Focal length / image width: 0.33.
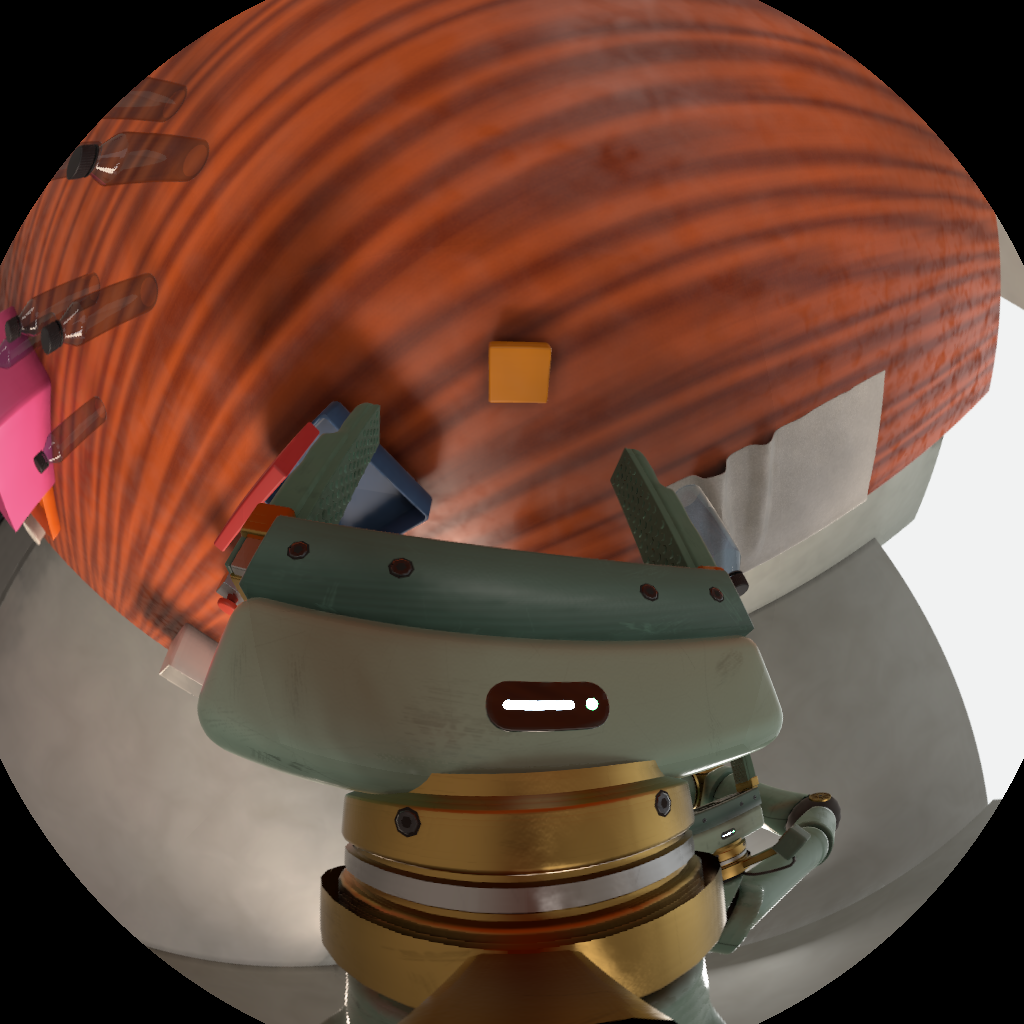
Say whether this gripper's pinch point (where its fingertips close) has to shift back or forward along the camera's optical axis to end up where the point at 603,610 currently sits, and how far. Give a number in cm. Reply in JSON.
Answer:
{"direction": "back", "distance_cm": 8.8}

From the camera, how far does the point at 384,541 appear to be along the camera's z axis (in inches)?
2.47

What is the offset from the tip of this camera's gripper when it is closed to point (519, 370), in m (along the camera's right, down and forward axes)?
(0.009, -0.072, 0.085)

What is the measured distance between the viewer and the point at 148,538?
358mm

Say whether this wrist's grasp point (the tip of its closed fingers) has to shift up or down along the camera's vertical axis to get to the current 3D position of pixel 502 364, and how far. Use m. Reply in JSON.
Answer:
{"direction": "up", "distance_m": 0.075}

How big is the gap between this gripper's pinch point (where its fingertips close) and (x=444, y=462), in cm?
16.8

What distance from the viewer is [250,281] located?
0.570 ft

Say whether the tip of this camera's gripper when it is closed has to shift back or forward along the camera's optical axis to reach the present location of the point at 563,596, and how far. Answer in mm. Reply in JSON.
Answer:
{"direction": "back", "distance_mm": 87}

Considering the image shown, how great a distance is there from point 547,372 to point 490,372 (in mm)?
42

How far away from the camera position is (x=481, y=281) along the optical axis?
20.4cm

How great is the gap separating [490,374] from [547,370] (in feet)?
0.137

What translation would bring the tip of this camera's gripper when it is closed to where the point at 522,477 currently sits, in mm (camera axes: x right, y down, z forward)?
(14, -2, 172)

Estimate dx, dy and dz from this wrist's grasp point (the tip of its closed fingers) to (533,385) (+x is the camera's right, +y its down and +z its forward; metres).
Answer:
(0.020, -0.063, 0.094)

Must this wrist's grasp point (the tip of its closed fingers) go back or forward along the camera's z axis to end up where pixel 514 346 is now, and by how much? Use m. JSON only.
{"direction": "forward", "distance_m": 0.074}

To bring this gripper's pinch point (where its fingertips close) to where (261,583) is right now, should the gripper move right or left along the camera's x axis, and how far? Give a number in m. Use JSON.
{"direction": "left", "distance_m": 0.040}

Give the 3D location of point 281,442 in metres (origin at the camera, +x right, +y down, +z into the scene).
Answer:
(-0.225, -0.068, 0.278)

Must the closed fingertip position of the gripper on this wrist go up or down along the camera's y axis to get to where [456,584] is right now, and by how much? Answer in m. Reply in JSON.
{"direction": "down", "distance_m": 0.044}

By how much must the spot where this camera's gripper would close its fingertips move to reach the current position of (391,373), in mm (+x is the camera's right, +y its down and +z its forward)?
(-92, -80, 97)

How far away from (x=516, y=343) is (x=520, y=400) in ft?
0.144

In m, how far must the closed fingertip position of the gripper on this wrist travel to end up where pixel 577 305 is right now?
0.148
